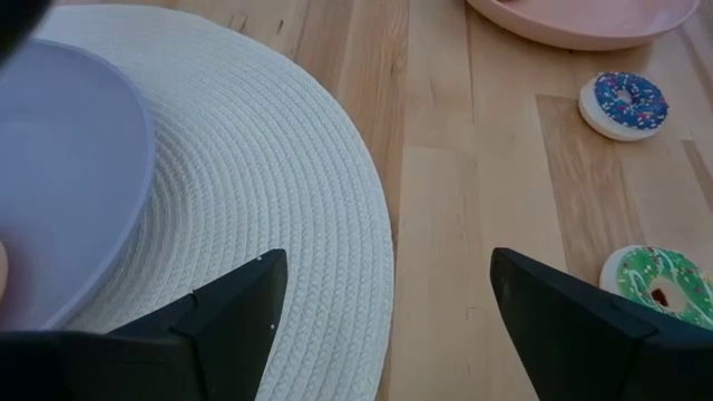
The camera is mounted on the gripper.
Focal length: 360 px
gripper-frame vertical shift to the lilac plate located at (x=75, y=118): Up by 32 mm
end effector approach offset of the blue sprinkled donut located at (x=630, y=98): 129 mm
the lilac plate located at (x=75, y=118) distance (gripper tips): 200 mm
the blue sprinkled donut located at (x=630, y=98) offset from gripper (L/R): Right by 154 mm
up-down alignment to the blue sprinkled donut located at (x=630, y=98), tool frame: Up by 42 mm
